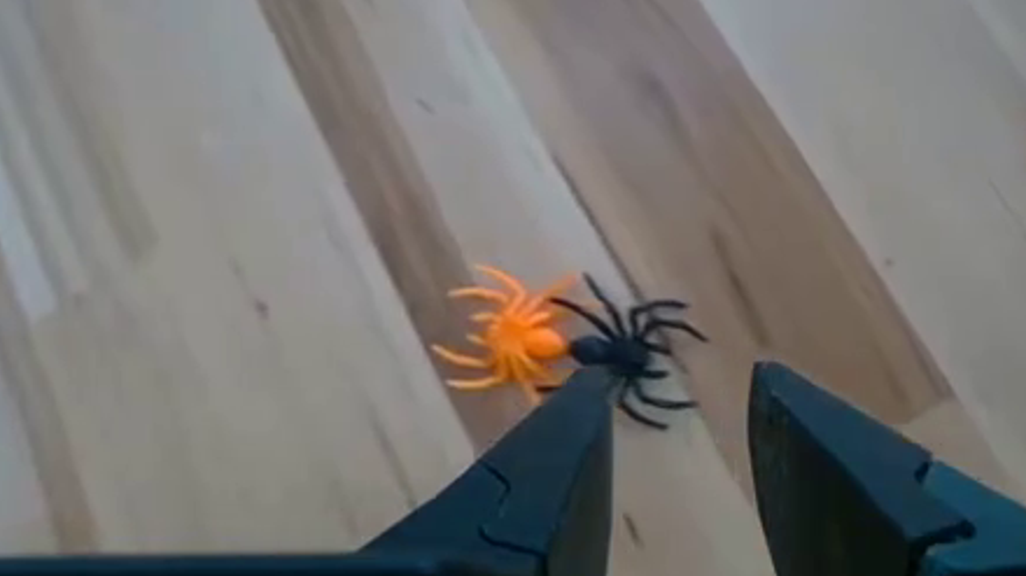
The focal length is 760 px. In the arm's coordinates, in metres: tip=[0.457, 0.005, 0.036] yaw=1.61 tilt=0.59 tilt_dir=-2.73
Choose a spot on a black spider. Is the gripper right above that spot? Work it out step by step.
Black spider: pixel (633, 350)
Going straight down, the gripper lands at: (720, 397)
Gap right in the picture ≈ -0.018 m
Gap up in the picture ≈ 0.010 m
Picture right, in the arm's axes = (cos(yaw), sin(yaw)) = (cos(1.61), sin(1.61)) = (-0.039, 0.999)
Picture up, in the arm's axes = (-sin(yaw), cos(yaw)) = (-0.999, -0.039)
Move = gap right × picture right + gap up × picture up = -0.018 × (-0.039, 0.999) + 0.010 × (-0.999, -0.039) = (-0.009, -0.018) m
New position = tip + move = (0.457, 0.005) + (-0.009, -0.018) = (0.448, -0.013) m
Distance to move = √((-0.009)² + (-0.018)²) = 0.02012 m
Lined up (within 0.02 m)? 0.02012 ≥ 0.02, so no
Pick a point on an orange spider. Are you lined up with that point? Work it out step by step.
Orange spider: pixel (507, 339)
Going straight down, the gripper lands at: (720, 397)
Gap right in the picture ≈ -0.044 m
Gap up in the picture ≈ 0.012 m
Picture right, in the arm's axes = (cos(yaw), sin(yaw)) = (cos(1.61), sin(1.61)) = (-0.039, 0.999)
Picture up, in the arm's axes = (-sin(yaw), cos(yaw)) = (-0.999, -0.039)
Move = gap right × picture right + gap up × picture up = -0.044 × (-0.039, 0.999) + 0.012 × (-0.999, -0.039) = (-0.010, -0.044) m
New position = tip + move = (0.457, 0.005) + (-0.010, -0.044) = (0.447, -0.039) m
Distance to move = √((-0.010)² + (-0.044)²) = 0.045 m
Lined up (within 0.02 m)? 0.045 ≥ 0.02, so no
